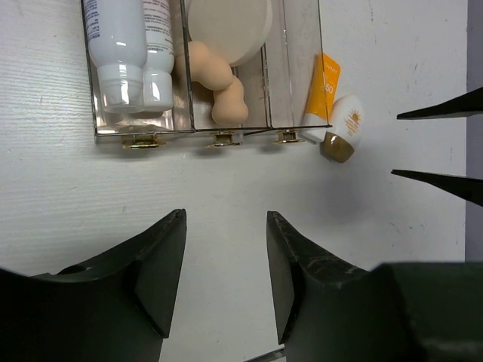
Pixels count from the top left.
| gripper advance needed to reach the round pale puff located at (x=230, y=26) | 0.218 meters |
